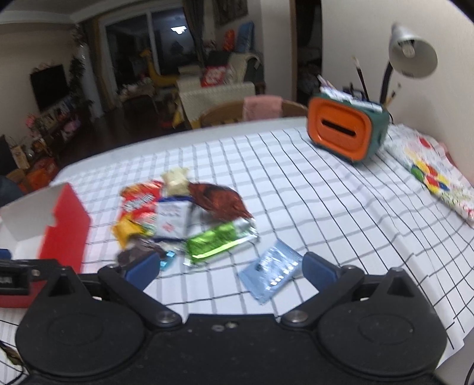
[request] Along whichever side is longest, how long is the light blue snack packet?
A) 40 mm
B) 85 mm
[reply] B) 85 mm
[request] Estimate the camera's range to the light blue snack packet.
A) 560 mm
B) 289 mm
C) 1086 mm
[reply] B) 289 mm
